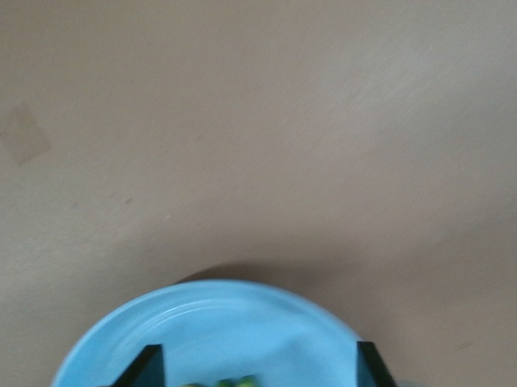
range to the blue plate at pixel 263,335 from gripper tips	4.1 centimetres
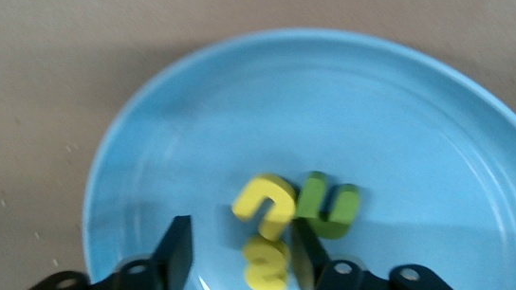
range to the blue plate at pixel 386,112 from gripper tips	8.3 centimetres
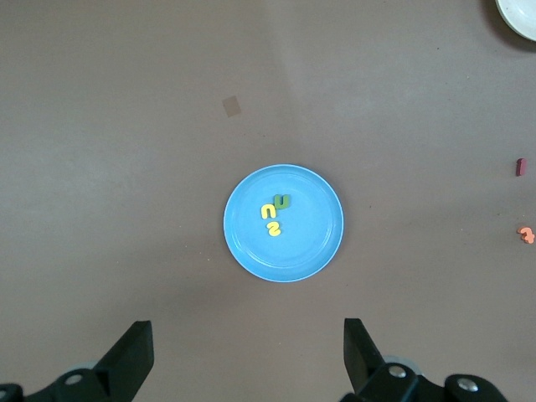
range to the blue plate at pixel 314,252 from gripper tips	40.2 centimetres
